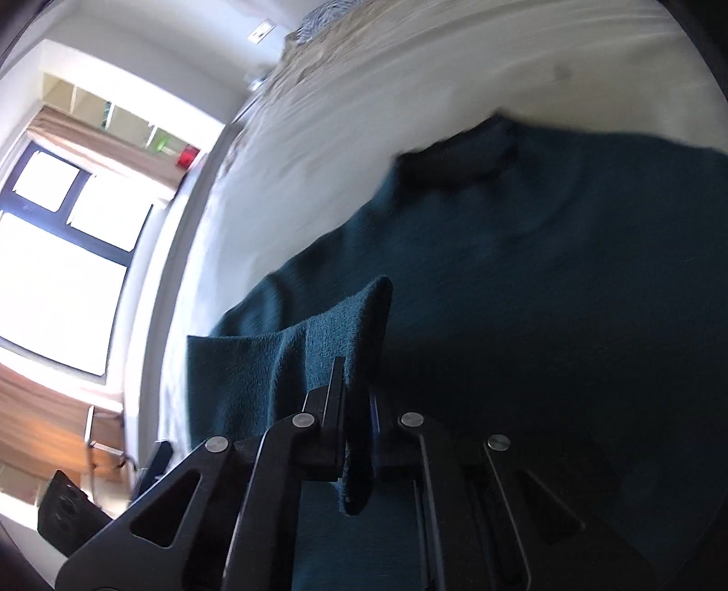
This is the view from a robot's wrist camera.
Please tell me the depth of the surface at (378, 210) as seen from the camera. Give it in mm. I'd estimate 189mm.
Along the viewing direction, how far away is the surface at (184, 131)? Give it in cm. Close to 149.6cm.
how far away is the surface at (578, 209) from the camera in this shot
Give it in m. I'd estimate 0.102m.
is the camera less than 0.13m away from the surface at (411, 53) No
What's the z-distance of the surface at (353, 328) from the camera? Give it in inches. The depth is 4.6in.
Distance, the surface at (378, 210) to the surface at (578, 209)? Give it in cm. I'd say 12.9cm.
